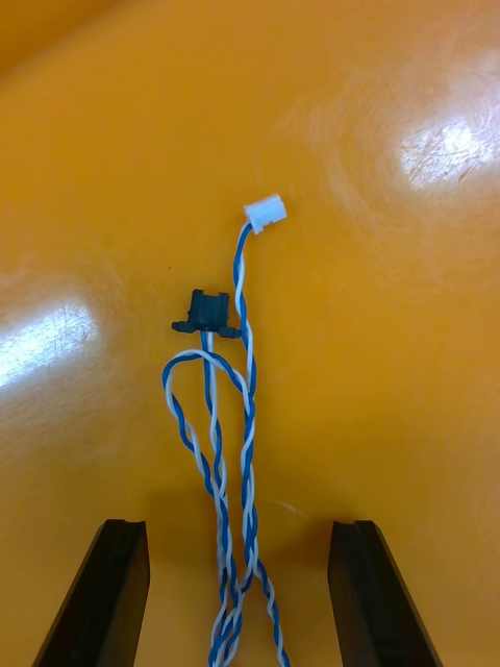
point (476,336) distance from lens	0.095 m.
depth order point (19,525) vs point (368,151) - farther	Point (19,525).
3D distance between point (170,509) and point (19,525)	0.044 m.
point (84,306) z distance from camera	0.103 m.
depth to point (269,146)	0.093 m.
